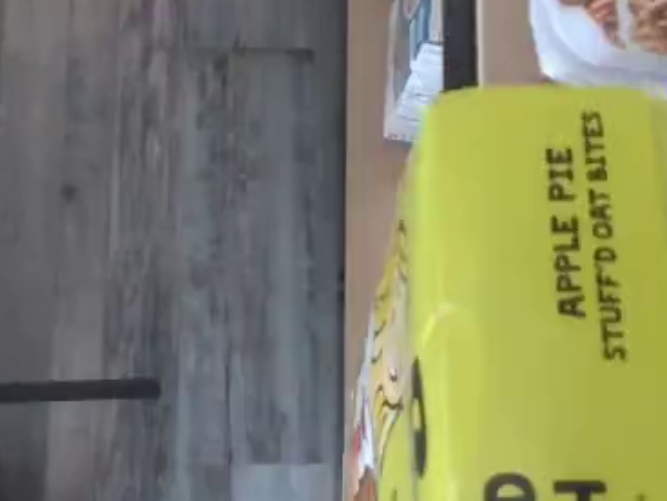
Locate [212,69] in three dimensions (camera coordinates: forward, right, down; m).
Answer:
(1.124, -0.123, -0.184)

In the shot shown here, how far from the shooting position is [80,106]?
1106 millimetres

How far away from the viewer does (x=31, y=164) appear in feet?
3.561

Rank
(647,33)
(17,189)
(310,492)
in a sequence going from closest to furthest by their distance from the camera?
(647,33) < (310,492) < (17,189)

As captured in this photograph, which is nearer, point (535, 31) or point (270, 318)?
point (535, 31)

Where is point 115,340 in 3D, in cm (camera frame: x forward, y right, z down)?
(103.9, -20.9, 8.6)

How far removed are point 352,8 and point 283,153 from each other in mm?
156

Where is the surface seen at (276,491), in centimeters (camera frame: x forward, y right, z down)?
(100.8, -5.3, 22.4)

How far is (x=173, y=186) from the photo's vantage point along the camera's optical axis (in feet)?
3.565

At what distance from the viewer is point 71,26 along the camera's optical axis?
1.131 metres

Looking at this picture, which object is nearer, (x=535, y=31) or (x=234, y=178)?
(x=535, y=31)

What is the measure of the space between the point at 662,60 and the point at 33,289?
2.759 ft

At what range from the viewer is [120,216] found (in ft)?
3.526

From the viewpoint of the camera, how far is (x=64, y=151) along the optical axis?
3.579 feet

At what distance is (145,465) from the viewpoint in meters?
1.008

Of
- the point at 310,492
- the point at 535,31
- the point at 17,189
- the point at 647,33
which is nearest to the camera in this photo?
the point at 647,33

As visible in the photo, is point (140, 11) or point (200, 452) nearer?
point (200, 452)

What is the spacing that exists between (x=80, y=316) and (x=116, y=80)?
0.809 ft

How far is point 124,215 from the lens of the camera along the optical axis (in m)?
1.075

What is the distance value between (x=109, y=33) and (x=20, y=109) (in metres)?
0.120

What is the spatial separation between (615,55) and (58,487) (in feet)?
2.656

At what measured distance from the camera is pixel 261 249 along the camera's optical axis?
107.3 cm

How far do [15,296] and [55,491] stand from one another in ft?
0.622
